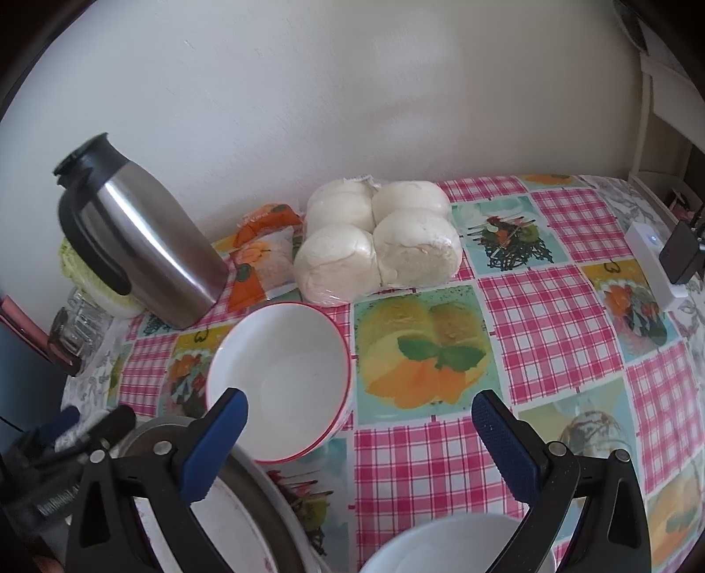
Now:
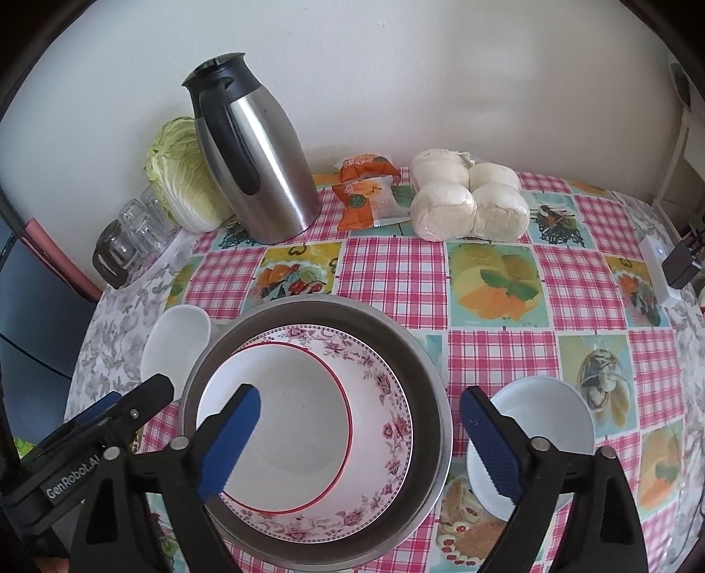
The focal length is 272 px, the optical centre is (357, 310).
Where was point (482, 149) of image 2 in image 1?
[408, 163]
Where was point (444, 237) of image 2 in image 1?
[350, 298]
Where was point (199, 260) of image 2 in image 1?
[129, 349]
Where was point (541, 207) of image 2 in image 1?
[488, 221]
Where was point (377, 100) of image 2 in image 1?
[270, 138]
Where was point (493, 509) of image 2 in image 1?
out of view
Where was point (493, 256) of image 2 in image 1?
[416, 312]
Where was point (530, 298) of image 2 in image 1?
[472, 366]
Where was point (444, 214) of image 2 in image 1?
[333, 273]
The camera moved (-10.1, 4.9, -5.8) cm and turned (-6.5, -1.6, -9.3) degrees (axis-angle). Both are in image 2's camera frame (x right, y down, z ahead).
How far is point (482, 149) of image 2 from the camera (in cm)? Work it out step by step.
Same point in image 1: (408, 163)
Lens distortion: too large to triangulate
Estimated depth ≈ 37.9 cm
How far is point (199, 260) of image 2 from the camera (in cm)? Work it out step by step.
Same point in image 1: (129, 349)
Lens distortion: too large to triangulate
Estimated depth ≈ 39.6 cm
